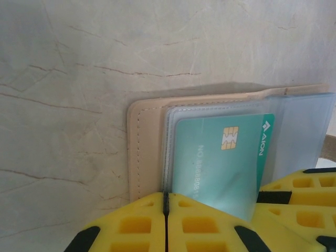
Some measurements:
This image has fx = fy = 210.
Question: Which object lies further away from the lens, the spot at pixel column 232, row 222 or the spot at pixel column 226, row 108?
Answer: the spot at pixel column 226, row 108

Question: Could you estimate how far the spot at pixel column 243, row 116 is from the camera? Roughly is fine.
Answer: about 99 mm

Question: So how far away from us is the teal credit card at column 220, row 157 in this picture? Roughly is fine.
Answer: about 98 mm

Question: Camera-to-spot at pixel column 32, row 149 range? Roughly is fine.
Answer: about 63 mm

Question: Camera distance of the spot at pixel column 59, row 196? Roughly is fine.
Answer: about 72 mm

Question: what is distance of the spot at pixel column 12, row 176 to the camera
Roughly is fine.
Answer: about 63 mm

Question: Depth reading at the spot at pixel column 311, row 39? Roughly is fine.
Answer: about 127 mm

